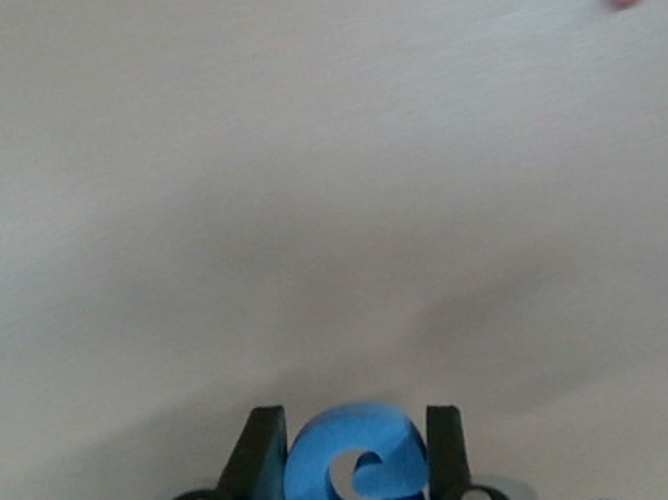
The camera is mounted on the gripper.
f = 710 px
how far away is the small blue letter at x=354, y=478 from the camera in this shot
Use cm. 15 centimeters from the camera.
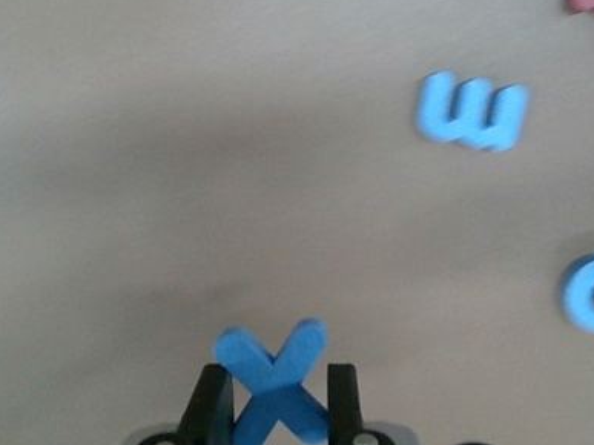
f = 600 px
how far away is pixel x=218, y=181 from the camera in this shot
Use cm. 23 centimeters from the camera.
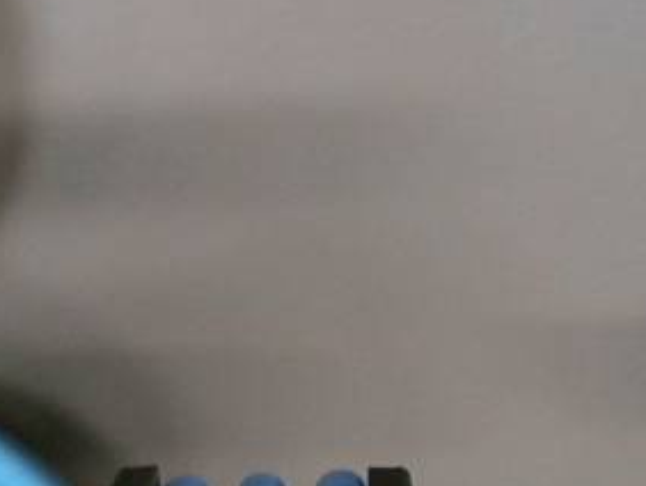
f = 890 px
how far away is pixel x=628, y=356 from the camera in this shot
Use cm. 27 centimeters from the camera.
